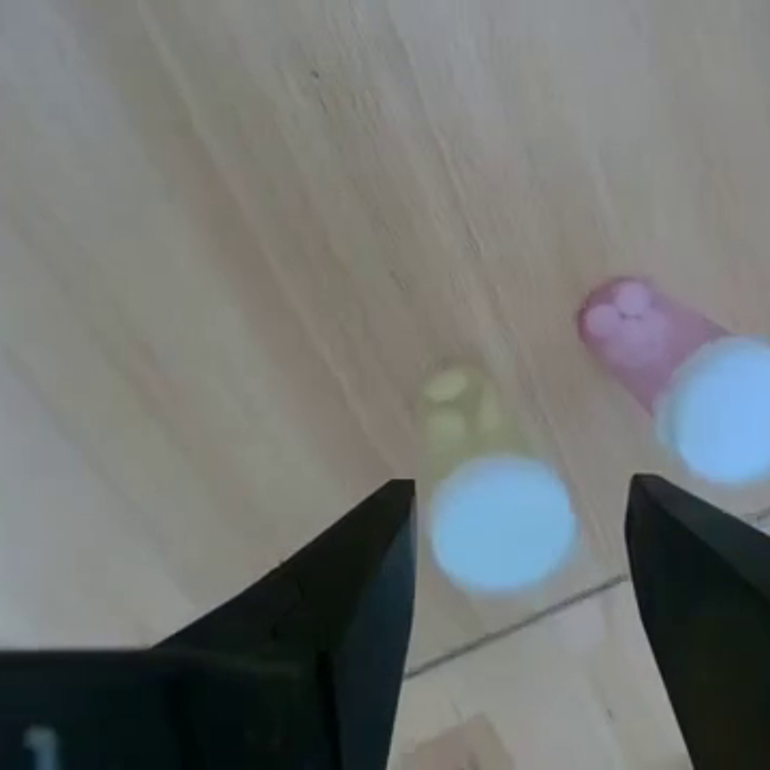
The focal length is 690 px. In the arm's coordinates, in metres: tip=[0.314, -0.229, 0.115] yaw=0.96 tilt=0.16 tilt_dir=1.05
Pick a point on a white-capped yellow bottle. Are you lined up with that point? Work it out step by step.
White-capped yellow bottle: at (499, 520)
Where the gripper would land: (503, 471)
Error right in the image: about -0.001 m
Error up in the image: about -0.009 m
Image right, in the arm's axes = (cos(yaw), sin(yaw)) = (cos(0.96), sin(0.96)) = (0.574, 0.819)
Image up, in the arm's axes = (-sin(yaw), cos(yaw)) = (-0.819, 0.574)
Move = error right * image right + error up * image up = -0.001 * (0.574, 0.819) + (-0.009) * (-0.819, 0.574) = (0.007, -0.006) m
New position = tip + move = (0.314, -0.229) + (0.007, -0.006) = (0.321, -0.235) m
Length of the move = sqrt(0.007^2 + (-0.006)^2) = 0.009 m
Lined up (within 0.02 m)? 0.009 < 0.02, so yes
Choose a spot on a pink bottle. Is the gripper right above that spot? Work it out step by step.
Pink bottle: at (732, 407)
Where the gripper would land: (503, 471)
Error right in the image: about 0.039 m
Error up in the image: about 0.012 m
Image right, in the arm's axes = (cos(yaw), sin(yaw)) = (cos(0.96), sin(0.96)) = (0.574, 0.819)
Image up, in the arm's axes = (-sin(yaw), cos(yaw)) = (-0.819, 0.574)
Move = error right * image right + error up * image up = 0.039 * (0.574, 0.819) + 0.012 * (-0.819, 0.574) = (0.013, 0.039) m
New position = tip + move = (0.314, -0.229) + (0.013, 0.039) = (0.327, -0.190) m
Length of the move = sqrt(0.013^2 + 0.039^2) = 0.041 m
Lined up (within 0.02 m)? 0.041 >= 0.02, so no
